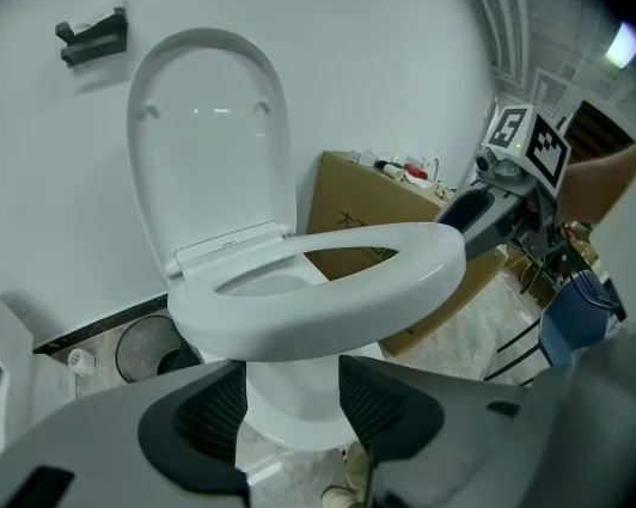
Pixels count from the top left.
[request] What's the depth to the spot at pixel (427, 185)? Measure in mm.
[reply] 793 millimeters
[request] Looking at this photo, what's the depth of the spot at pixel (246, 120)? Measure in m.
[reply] 0.371 meters
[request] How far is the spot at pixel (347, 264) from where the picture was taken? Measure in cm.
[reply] 88.6 centimeters
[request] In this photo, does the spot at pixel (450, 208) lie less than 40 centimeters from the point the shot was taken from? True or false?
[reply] True
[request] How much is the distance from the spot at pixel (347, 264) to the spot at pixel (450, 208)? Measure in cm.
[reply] 67.0 centimeters
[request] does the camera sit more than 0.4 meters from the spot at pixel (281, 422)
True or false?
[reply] False
